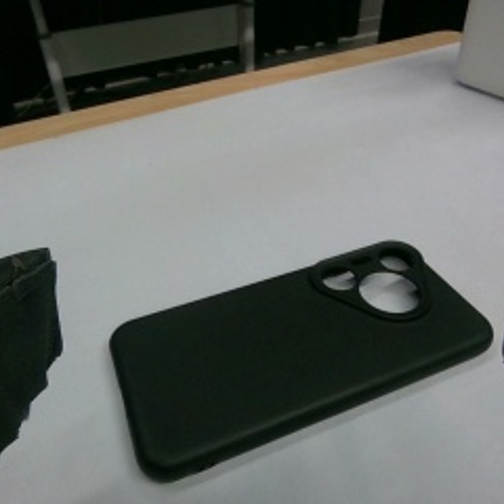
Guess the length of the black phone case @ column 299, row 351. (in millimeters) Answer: ~161 millimeters
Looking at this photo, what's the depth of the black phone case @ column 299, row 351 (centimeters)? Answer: ~19.7 centimeters
